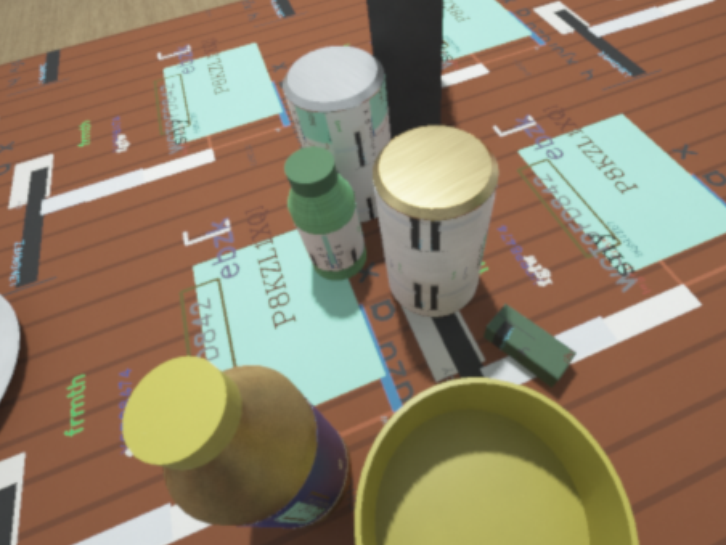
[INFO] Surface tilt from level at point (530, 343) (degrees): 0
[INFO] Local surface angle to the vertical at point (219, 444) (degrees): 4
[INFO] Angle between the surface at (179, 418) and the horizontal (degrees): 0
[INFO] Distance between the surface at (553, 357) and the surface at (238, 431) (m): 0.197
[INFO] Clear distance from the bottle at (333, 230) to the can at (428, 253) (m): 0.021
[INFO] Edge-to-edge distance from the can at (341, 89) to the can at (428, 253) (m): 0.038
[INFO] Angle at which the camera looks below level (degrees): 59
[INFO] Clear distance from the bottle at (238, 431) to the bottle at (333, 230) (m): 0.101
